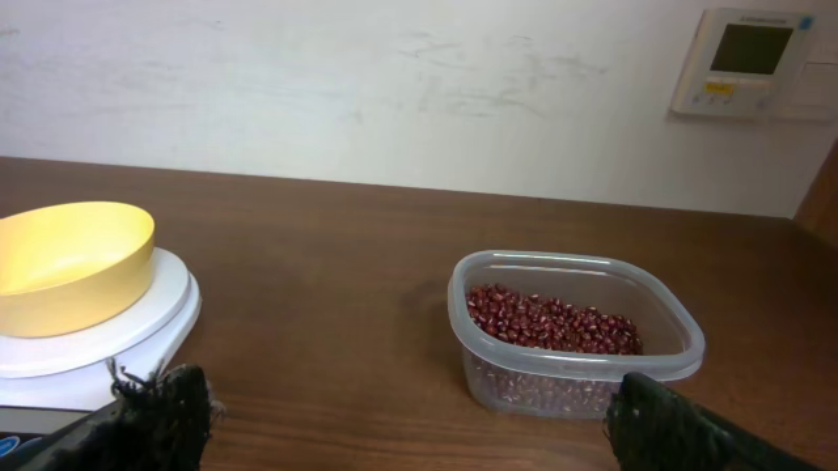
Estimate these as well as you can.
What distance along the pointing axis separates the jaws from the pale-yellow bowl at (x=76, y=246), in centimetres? Around 22.3cm
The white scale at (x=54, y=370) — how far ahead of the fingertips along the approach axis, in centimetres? Around 13.0cm
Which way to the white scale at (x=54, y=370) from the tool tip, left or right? Left
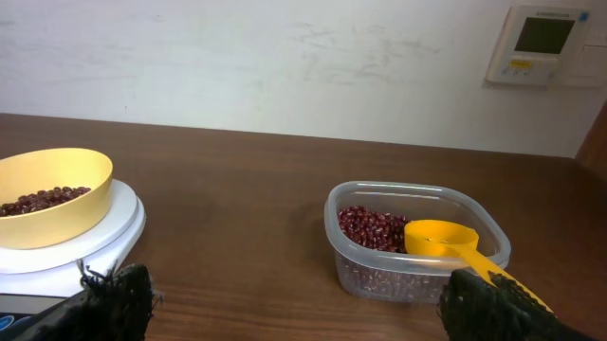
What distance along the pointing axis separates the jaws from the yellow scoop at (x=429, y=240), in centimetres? Around 15.3cm
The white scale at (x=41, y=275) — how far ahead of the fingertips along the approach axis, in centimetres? Around 12.8cm
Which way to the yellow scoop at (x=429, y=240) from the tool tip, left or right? Right
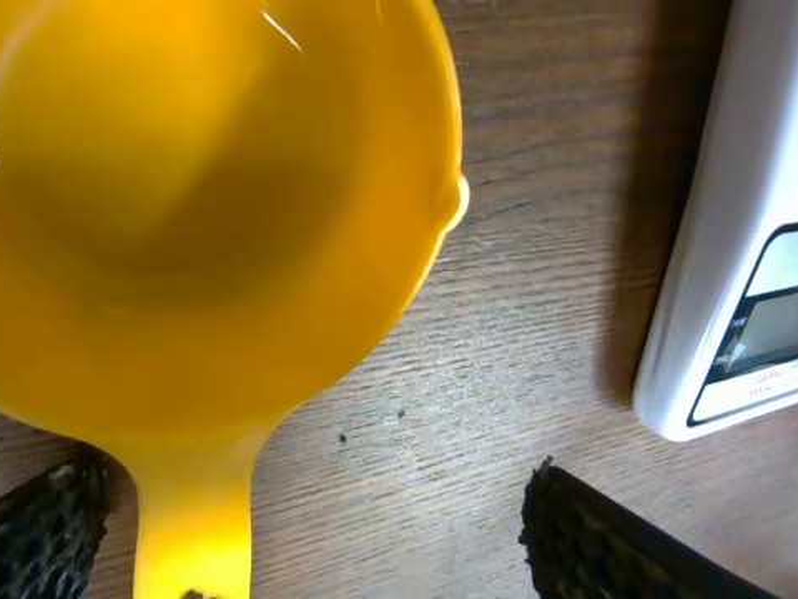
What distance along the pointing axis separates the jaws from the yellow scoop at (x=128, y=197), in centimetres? Around 0.8cm
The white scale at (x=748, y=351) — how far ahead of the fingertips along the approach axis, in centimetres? Around 4.5cm
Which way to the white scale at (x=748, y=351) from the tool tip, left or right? Right
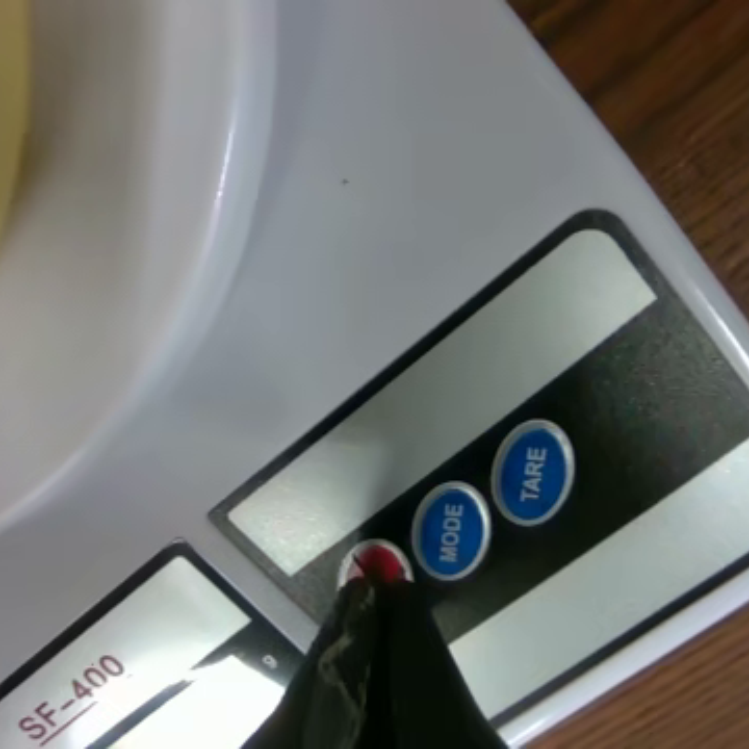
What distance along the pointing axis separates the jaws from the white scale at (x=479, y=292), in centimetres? Around 1.3cm
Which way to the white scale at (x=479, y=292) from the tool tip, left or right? Right
